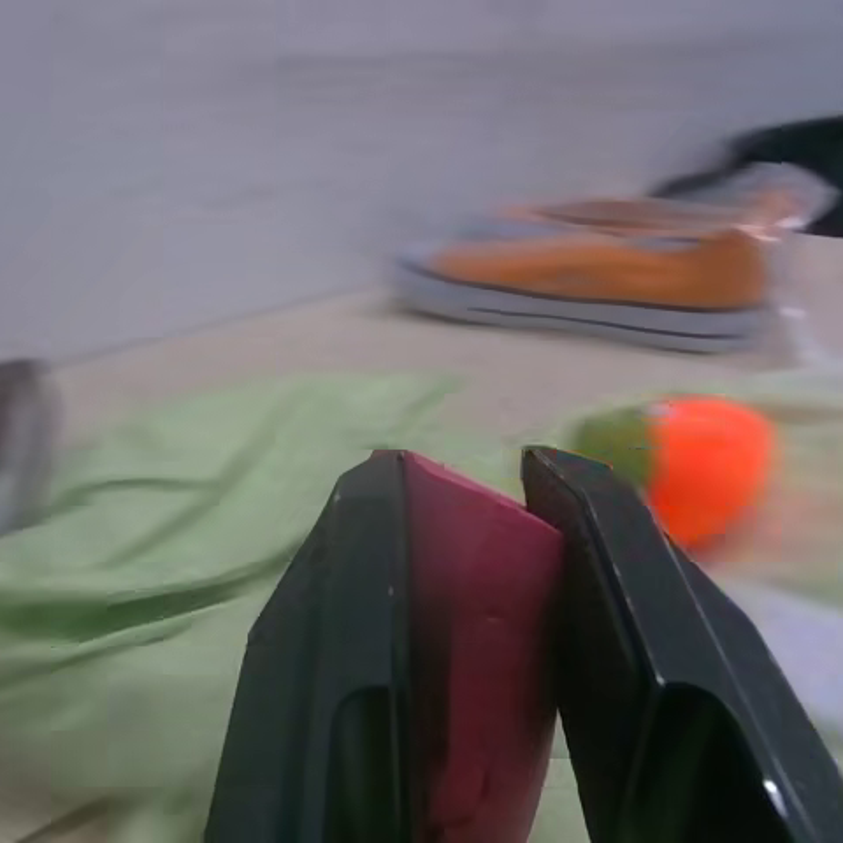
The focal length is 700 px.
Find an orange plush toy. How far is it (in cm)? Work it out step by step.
Position in the image: (666, 455)
Edges: (640, 408), (750, 506)
Span in the image = √((750 − 640)² + (506 − 408)²) = 147 px
Actual span ≈ 5.3 cm
Depth = focal length × actual span ÷ span in the image = 700 × 5.3 ÷ 147 = 25.2 cm
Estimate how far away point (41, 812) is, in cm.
17.5
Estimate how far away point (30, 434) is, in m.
0.326
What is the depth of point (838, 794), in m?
0.053
